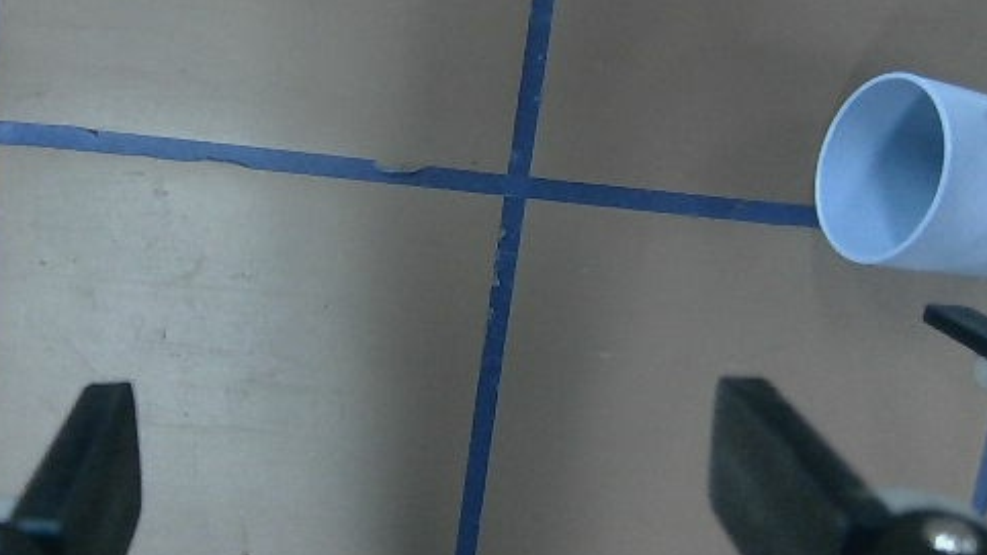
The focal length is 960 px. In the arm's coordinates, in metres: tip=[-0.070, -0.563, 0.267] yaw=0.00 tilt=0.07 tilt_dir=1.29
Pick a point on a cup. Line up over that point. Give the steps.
Cup: at (904, 173)
Spot straight below the gripper: (382, 176)
Gap right in the picture ≈ 0.224 m
Gap up in the picture ≈ 0.001 m
Picture right, in the arm's axes = (cos(yaw), sin(yaw)) = (cos(0.00), sin(0.00)) = (1.000, 0.000)
Picture up, in the arm's axes = (-sin(yaw), cos(yaw)) = (0.000, 1.000)
Move = gap right · picture right + gap up · picture up = 0.224 · (1.000, 0.000) + 0.001 · (0.000, 1.000) = (0.224, 0.001) m
Goal = tip + move = (-0.070, -0.563) + (0.224, 0.001) = (0.154, -0.562) m
Distance to move = √(0.224² + 0.001²) = 0.224 m
Lined up already (within 0.02 m)? 0.224 ≥ 0.02, so no
